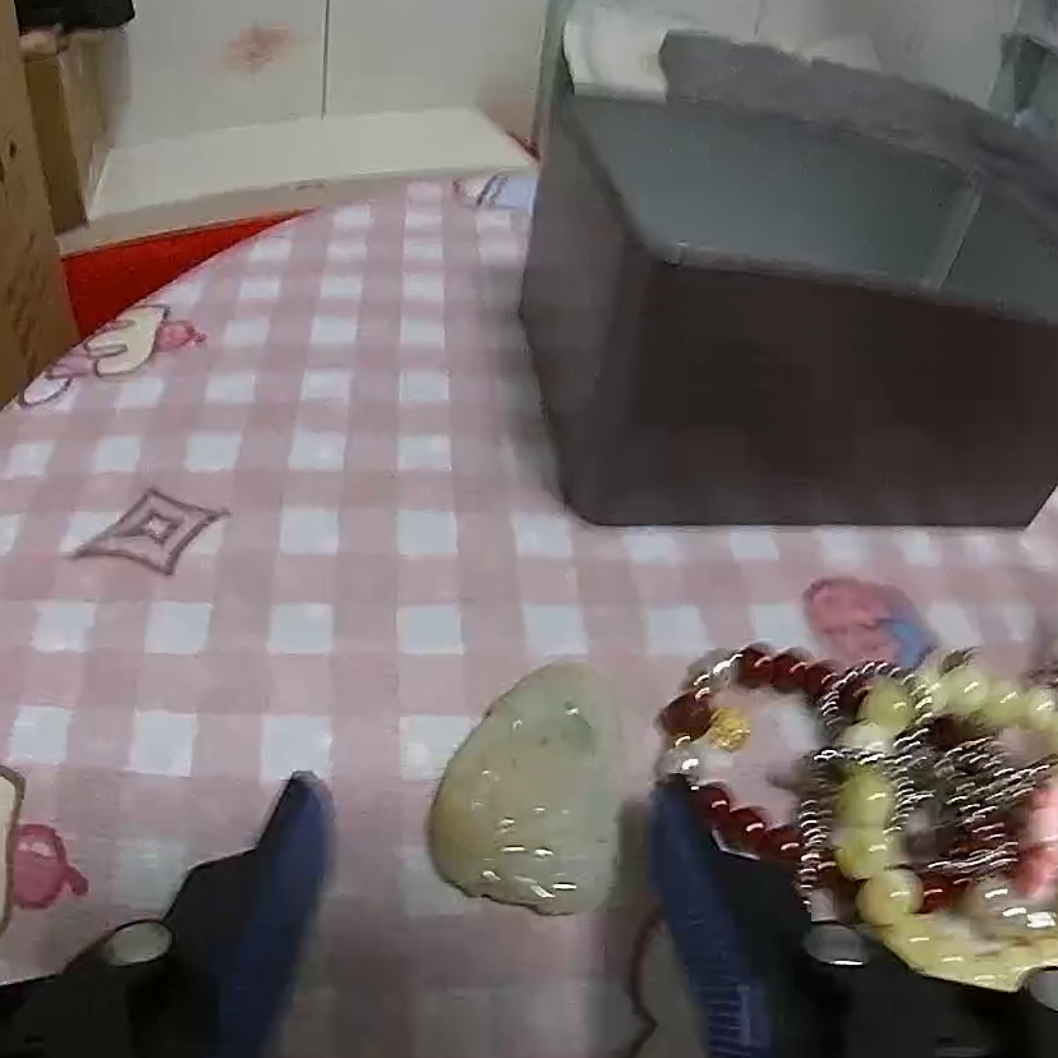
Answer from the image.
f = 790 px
I'm curious how wide the pale green jade pendant is. (in centimeters) Format: JSON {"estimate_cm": 3}
How far from the camera would you say the pale green jade pendant is (centimeters)? Format: JSON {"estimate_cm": 12}
Give the depth of the grey box relative to the camera. (in centimeters) Format: JSON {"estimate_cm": 13}
